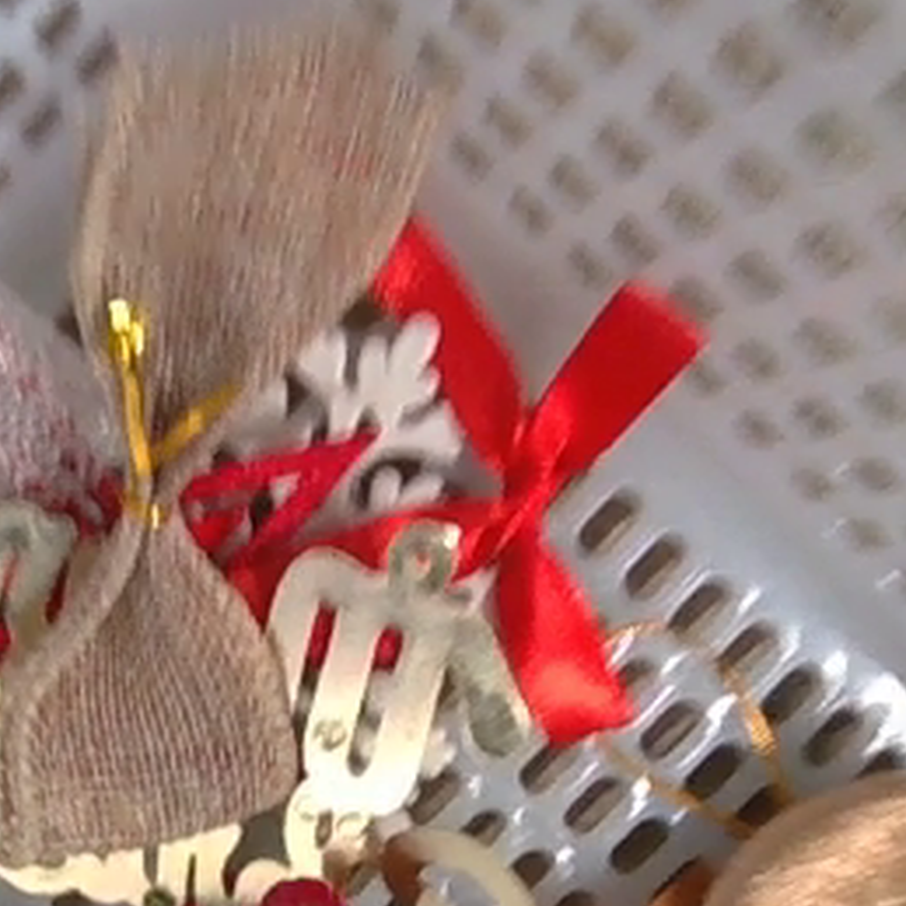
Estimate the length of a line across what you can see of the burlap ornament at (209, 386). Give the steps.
Actual span ≈ 10.7 cm
Opposite edges: (109, 851), (287, 31)
Span in the image = √((287 − 109)² + (851 − 31)²) = 839 px
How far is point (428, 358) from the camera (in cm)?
19.1
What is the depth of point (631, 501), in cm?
19.9
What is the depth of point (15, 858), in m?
0.181
